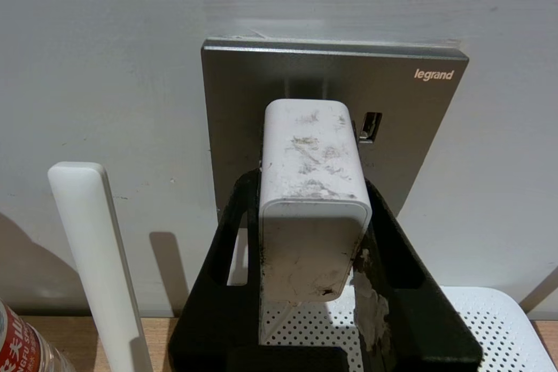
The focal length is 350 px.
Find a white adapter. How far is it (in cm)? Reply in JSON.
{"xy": [314, 209], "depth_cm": 8.9}
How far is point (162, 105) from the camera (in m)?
0.13
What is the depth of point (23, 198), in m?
0.16
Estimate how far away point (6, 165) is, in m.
0.15
